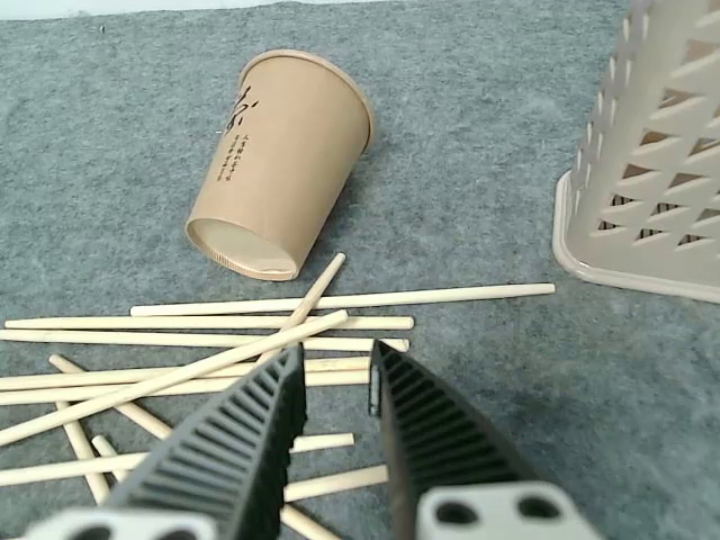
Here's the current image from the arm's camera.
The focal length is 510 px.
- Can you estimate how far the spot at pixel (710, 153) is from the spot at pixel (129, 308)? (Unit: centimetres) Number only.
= 23.1
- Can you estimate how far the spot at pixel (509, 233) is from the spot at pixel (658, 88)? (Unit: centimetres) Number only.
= 10.3
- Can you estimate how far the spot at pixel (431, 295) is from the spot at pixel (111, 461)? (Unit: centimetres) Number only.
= 14.1
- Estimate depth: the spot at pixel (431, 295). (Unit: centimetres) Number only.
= 21.8
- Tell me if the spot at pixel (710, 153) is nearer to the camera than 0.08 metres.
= No
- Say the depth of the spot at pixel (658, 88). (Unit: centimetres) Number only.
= 13.8
